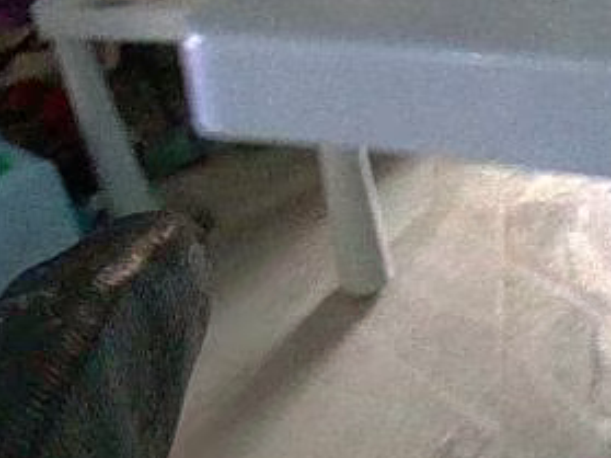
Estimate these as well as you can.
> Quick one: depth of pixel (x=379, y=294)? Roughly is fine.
In camera coordinates, pixel (x=379, y=294) has a depth of 122 centimetres.
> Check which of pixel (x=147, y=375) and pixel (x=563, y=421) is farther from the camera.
Given pixel (x=147, y=375) and pixel (x=563, y=421), the farther one from the lens is pixel (x=563, y=421).
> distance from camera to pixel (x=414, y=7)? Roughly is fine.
Looking through the camera, pixel (x=414, y=7) is about 32 centimetres away.
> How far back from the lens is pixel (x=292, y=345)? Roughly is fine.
The depth of pixel (x=292, y=345) is 118 centimetres.
